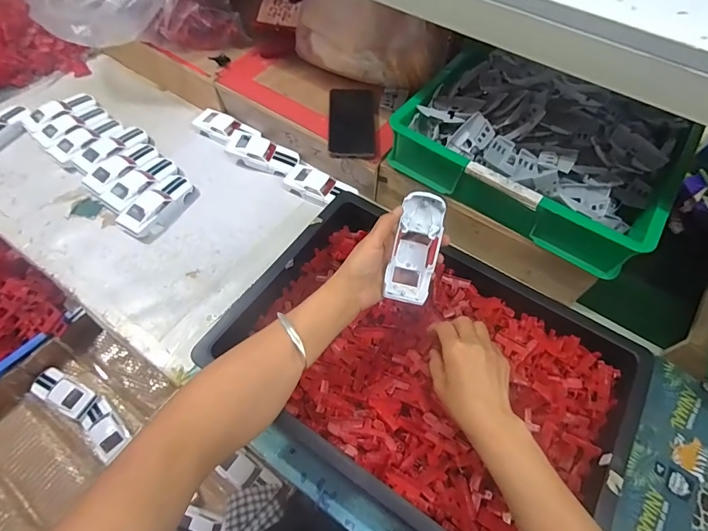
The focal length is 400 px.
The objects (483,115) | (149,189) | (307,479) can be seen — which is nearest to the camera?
(307,479)

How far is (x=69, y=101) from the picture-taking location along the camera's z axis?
0.78 meters

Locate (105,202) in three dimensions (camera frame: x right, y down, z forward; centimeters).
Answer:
(-40.6, -10.3, 65.6)

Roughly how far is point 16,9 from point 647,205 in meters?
1.21

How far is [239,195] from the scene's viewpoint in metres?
0.70

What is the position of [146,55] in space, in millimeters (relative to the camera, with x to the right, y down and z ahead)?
(-428, -432, 825)

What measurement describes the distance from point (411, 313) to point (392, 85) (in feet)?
1.39

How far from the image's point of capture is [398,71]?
0.69 meters

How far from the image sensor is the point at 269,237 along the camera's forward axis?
26.09 inches

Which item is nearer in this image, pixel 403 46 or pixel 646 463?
pixel 646 463

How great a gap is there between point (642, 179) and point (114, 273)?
77.6 cm

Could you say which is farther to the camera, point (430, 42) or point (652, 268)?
point (652, 268)

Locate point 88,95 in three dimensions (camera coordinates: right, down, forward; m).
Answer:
(-0.524, -0.336, 0.789)

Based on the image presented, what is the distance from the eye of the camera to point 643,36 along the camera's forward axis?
36.4cm

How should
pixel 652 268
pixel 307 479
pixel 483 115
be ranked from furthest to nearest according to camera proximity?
pixel 652 268 → pixel 483 115 → pixel 307 479

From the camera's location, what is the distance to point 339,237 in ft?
1.97

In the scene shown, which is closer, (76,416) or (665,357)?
(665,357)

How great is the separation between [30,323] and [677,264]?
1.18 metres

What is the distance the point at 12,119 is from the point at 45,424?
0.56m

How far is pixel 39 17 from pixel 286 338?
2.463ft

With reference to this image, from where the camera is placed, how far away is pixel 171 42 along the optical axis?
2.485 feet

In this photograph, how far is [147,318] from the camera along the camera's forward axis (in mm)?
569

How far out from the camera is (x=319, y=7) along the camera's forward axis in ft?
2.23
